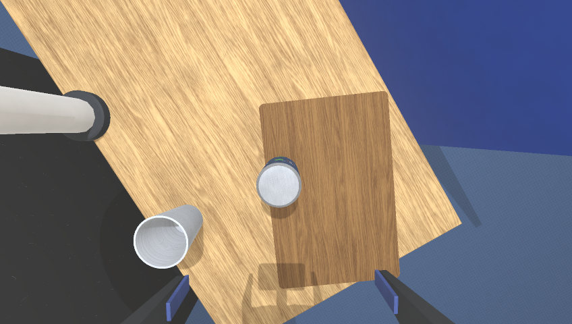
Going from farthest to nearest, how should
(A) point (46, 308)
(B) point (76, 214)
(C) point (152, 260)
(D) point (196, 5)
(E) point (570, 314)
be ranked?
(E) point (570, 314), (B) point (76, 214), (A) point (46, 308), (D) point (196, 5), (C) point (152, 260)

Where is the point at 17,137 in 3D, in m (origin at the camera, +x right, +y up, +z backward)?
(-0.643, 0.059, -0.656)

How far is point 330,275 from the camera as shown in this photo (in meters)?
0.53

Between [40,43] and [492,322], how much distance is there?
1952 millimetres

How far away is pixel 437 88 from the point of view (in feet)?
2.73

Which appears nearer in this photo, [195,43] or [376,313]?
[195,43]

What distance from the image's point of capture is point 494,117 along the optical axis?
68.0cm

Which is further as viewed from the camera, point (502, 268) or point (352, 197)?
point (502, 268)

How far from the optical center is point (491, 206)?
1.28 m

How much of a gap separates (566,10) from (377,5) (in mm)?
559

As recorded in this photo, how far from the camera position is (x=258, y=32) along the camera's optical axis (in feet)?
1.61

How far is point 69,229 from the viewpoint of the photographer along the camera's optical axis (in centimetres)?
64.9

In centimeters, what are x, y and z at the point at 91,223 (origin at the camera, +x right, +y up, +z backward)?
(-50.9, -16.0, -71.7)

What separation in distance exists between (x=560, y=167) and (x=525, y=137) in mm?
961

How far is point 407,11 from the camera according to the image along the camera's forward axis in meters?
0.77

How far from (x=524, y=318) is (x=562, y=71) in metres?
1.44

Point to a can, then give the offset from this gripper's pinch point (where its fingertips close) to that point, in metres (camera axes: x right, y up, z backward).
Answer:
(279, 182), offset (-0.008, 0.026, -0.264)

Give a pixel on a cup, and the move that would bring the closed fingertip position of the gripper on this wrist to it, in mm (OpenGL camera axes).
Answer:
(167, 236), offset (-210, -78, -360)

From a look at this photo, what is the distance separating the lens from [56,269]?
22.55 inches
